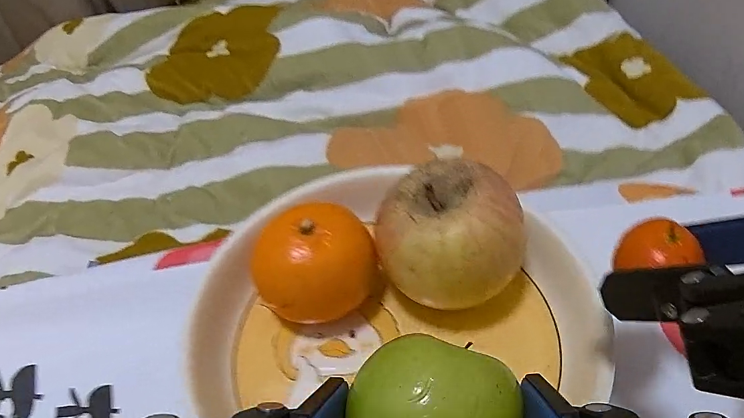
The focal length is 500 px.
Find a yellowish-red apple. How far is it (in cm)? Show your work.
Position in the image: (450, 239)
Opposite edges: (397, 289), (505, 181)
Apparent size = √((505 - 397)² + (289 - 181)²) = 153 px
Real size ≈ 6.9 cm
Distance from the camera = focal length × real size / apparent size = 500 × 6.9 / 153 = 22.5 cm
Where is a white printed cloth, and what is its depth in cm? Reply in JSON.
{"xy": [75, 346], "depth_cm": 23.8}
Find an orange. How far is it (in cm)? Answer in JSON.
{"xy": [313, 270], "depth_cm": 22.0}
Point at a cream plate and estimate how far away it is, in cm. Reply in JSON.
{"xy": [209, 319], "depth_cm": 22.4}
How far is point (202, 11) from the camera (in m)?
0.789
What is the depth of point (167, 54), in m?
0.756
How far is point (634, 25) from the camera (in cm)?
110.2
